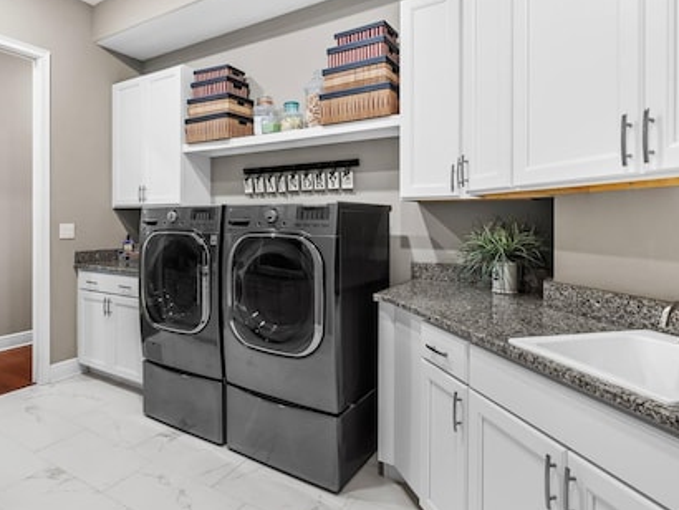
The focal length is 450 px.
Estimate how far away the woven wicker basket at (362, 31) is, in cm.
239.7
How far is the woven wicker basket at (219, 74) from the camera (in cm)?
305.6
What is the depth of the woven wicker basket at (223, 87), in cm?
304.3
